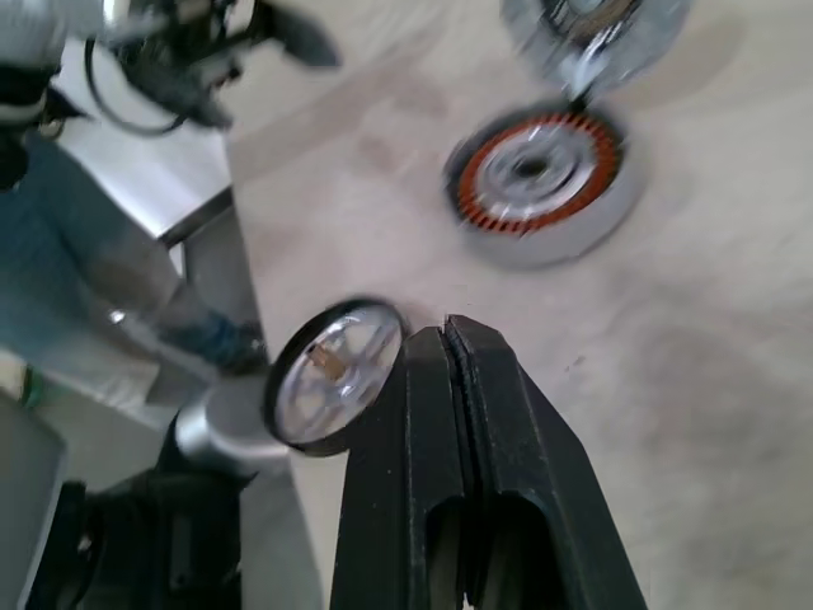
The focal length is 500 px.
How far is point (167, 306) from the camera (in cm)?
112.1
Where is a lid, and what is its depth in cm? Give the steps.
Location: (582, 45)
Endpoints: (518, 48), (668, 48)
Span in the image = 668 − 518 = 150 px
Actual span ≈ 7.3 cm
Distance from the camera = focal length × actual span / span in the image = 500 × 7.3 / 150 = 24.3 cm
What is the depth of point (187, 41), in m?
0.290
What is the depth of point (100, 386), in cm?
106.0
